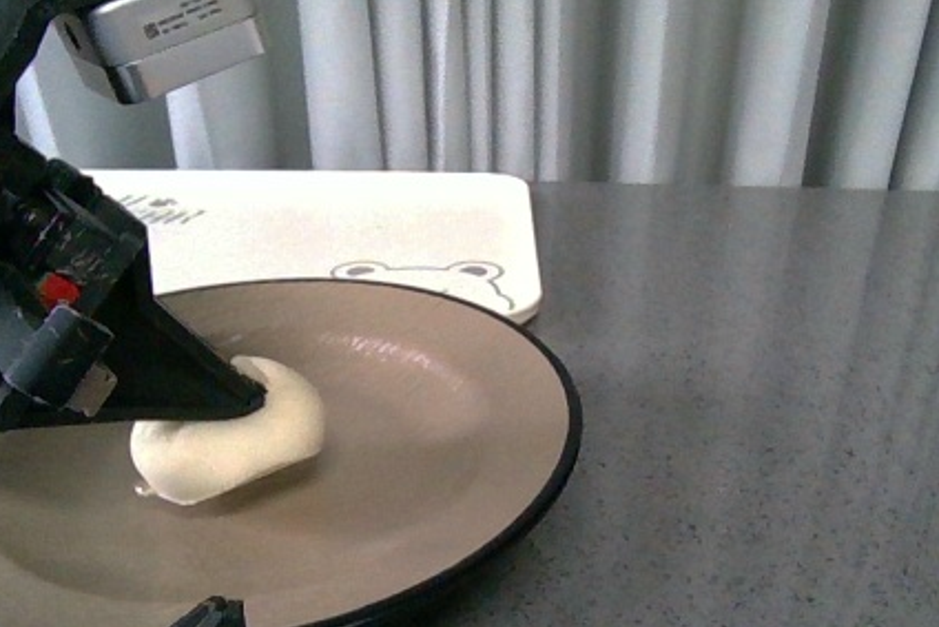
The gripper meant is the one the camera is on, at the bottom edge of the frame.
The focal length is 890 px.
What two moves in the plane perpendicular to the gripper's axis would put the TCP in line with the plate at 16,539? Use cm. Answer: 15.6 centimeters to the left, 8.8 centimeters down
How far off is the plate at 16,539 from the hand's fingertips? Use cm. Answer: 22.2 centimeters
